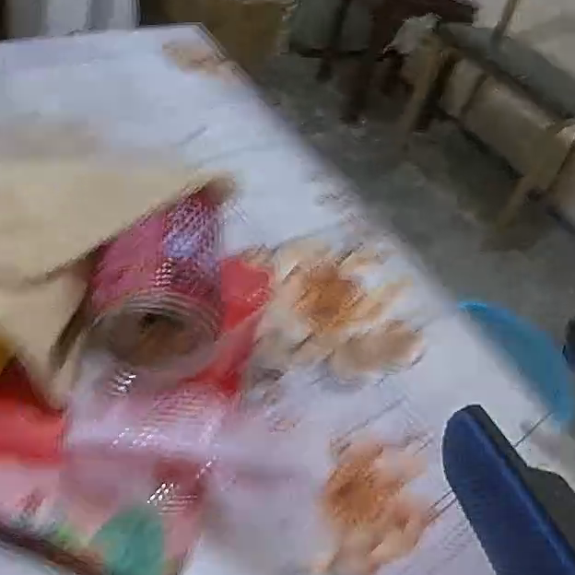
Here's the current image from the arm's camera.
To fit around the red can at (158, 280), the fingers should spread 0.060 m.
